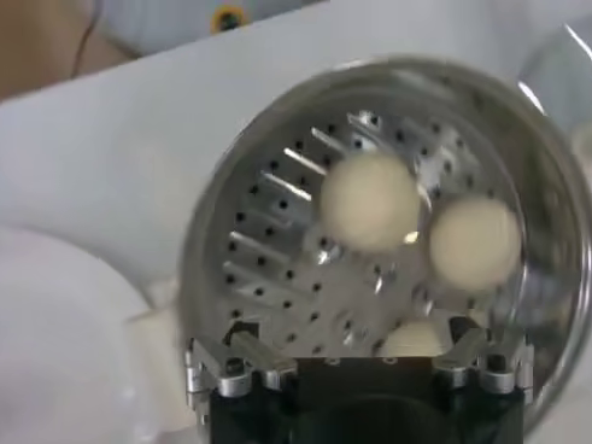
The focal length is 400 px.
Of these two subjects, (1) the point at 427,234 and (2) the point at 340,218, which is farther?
(1) the point at 427,234

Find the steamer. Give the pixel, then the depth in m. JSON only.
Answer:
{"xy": [573, 243], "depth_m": 0.286}

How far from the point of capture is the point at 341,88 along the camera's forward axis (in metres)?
0.289

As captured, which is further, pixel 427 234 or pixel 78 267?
pixel 78 267

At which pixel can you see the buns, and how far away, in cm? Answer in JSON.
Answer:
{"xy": [369, 199], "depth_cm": 27.8}

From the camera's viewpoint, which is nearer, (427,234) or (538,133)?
(538,133)

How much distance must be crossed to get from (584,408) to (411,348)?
1.279 feet

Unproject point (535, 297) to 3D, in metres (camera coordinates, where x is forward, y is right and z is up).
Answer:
(0.329, 0.210, -0.066)

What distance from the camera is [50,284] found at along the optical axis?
16.49 inches

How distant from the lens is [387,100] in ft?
1.009

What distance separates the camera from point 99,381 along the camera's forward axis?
433 mm

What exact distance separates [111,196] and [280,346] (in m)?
0.236

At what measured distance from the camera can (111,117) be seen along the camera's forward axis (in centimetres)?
42.1

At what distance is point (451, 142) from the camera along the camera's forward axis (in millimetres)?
322

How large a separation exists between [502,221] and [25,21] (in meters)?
1.254

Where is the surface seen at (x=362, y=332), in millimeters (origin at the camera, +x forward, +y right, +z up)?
(340, 58, -95)

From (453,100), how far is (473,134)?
3.8cm

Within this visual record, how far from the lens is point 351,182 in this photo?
0.283 m

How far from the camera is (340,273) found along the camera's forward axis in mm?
328
